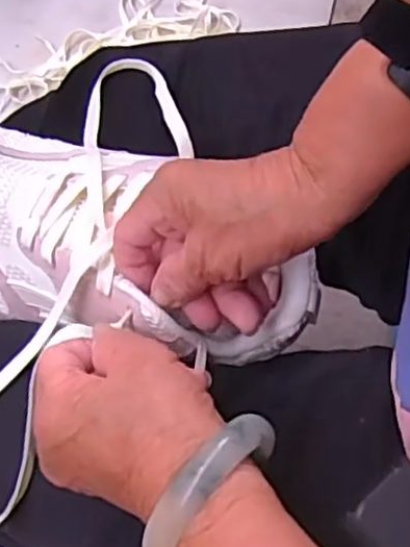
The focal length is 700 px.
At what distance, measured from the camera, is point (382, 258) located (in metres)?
0.420

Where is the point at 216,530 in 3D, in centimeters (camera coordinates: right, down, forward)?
(0.3, 8.5, 25.9)

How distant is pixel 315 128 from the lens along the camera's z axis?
297mm

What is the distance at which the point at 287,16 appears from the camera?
81.7 centimetres

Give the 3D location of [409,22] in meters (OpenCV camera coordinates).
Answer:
(0.082, -0.100, 0.271)

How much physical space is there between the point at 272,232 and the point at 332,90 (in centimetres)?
6.7

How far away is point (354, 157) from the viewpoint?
0.291 meters

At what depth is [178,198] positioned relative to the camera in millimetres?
316

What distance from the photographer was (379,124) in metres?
0.284

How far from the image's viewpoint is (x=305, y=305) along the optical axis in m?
0.386

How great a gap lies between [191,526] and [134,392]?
5.1 centimetres

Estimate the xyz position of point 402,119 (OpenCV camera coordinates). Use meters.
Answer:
(0.080, -0.063, 0.281)

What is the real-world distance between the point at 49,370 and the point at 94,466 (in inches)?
1.86

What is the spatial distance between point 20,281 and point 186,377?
137 millimetres

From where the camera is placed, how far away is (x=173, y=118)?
1.248 ft

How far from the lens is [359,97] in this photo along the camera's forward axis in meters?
0.284
